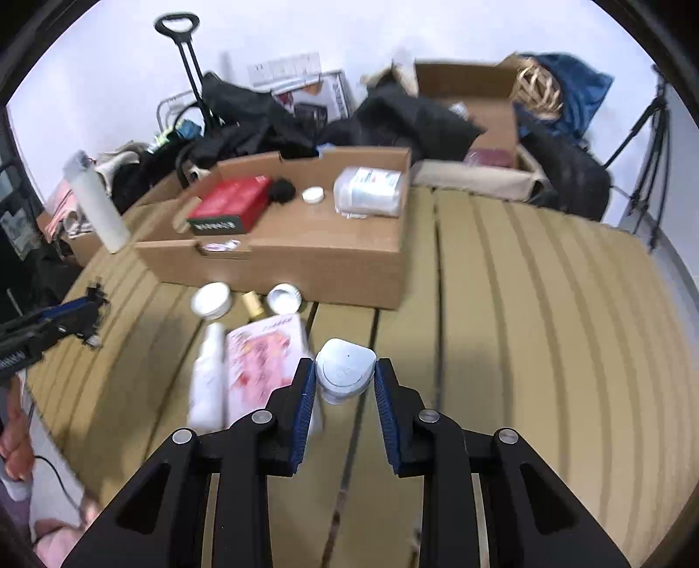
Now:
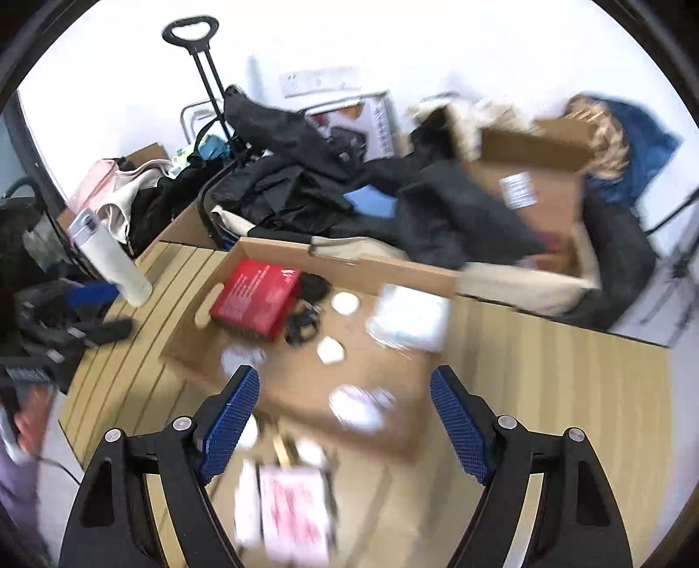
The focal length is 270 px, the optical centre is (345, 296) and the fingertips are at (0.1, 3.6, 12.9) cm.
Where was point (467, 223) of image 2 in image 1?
[412, 121]
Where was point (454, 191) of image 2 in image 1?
[398, 100]
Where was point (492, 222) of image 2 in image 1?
[433, 117]
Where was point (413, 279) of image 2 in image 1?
[369, 161]
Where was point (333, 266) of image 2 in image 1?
[300, 165]
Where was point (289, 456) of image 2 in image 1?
[263, 309]
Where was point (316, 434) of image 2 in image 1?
[291, 256]
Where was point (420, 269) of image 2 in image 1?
[374, 151]
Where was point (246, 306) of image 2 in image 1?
[221, 204]
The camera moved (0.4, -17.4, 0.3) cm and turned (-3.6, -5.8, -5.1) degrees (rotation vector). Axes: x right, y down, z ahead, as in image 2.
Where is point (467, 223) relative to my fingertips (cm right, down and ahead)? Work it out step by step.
In image 1: (412, 121)
Lens distortion: too large to triangulate
Depth: about 28.6 cm
Right of the camera: about 14.4 cm
Down from the camera: about -8.6 cm
Offset = (right, down, depth) - fingertips = (14.4, -8.6, 28.6) - (0.1, 3.6, 12.9) = (14.3, -12.2, 15.7) cm
Between the fingers? no
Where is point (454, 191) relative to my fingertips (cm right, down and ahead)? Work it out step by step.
In image 1: (398, 100)
Lens distortion: too large to triangulate
Depth: about 28.1 cm
Right of the camera: about 12.9 cm
Down from the camera: about -12.4 cm
Offset = (right, down, depth) - fingertips = (12.9, -12.4, 28.1) - (0.1, 3.6, 12.9) = (12.8, -16.0, 15.2) cm
Between the fingers? no
